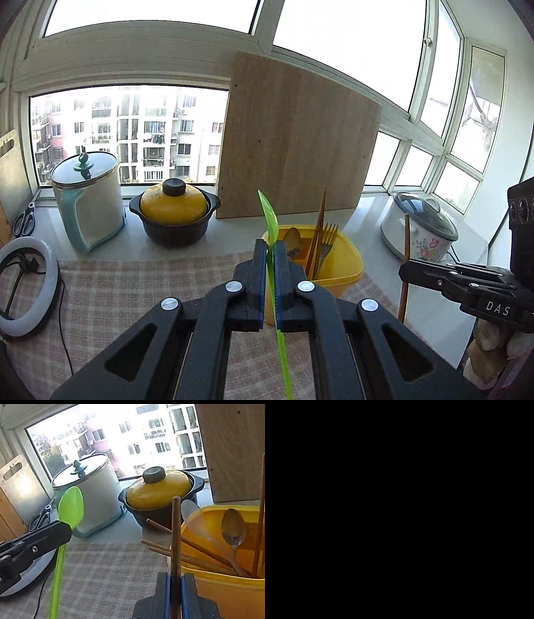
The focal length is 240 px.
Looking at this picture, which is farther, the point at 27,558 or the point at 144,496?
the point at 144,496

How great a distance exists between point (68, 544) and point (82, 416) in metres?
0.39

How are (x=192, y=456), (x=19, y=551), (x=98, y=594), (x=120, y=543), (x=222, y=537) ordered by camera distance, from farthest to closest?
1. (x=192, y=456)
2. (x=120, y=543)
3. (x=98, y=594)
4. (x=222, y=537)
5. (x=19, y=551)

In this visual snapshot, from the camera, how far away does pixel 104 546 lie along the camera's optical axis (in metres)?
0.55

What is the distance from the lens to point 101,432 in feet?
2.27

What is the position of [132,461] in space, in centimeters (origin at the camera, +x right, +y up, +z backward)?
(-0.2, 15.4, -72.2)

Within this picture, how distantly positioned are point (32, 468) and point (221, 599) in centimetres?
79.2

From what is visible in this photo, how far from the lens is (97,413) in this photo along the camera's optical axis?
0.66 m

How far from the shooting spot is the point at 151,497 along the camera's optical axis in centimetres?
48.3

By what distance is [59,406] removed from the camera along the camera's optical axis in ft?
2.04

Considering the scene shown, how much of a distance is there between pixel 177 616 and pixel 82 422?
2.294 feet

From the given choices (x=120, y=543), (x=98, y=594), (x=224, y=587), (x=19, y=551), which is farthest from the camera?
(x=120, y=543)

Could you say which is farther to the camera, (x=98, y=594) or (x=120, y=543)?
(x=120, y=543)

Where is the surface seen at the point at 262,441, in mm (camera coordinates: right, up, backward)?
(266, 150, -419)

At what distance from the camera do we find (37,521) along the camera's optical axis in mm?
790

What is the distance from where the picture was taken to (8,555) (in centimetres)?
13.7

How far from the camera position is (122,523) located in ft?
1.99

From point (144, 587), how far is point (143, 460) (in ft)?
1.37

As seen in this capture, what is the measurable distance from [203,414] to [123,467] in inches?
13.95

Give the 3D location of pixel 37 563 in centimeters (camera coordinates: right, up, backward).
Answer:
(-23.7, -12.2, -53.4)

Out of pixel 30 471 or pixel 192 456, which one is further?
pixel 30 471

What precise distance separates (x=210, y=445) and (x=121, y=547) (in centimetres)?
30.0

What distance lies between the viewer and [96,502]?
1.890 ft
